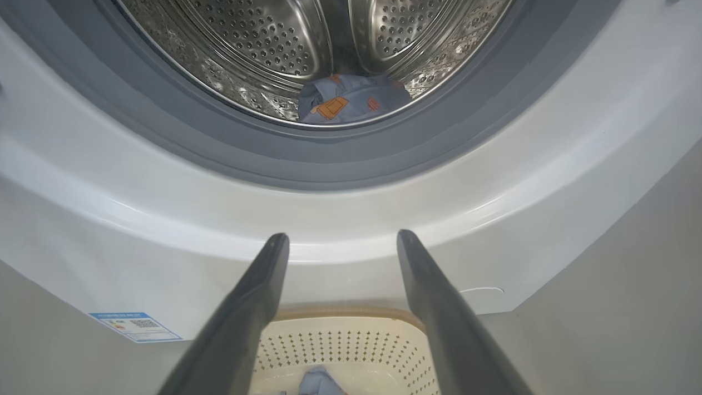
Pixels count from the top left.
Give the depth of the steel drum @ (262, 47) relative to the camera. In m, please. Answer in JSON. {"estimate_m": 0.486}
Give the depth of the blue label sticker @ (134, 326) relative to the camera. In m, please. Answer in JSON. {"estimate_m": 0.342}
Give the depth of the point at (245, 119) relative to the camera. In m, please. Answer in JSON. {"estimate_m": 0.252}
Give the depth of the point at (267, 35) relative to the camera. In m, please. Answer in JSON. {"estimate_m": 0.474}
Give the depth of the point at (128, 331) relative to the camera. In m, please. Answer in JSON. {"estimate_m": 0.356}
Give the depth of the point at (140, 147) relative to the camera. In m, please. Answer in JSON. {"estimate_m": 0.188}
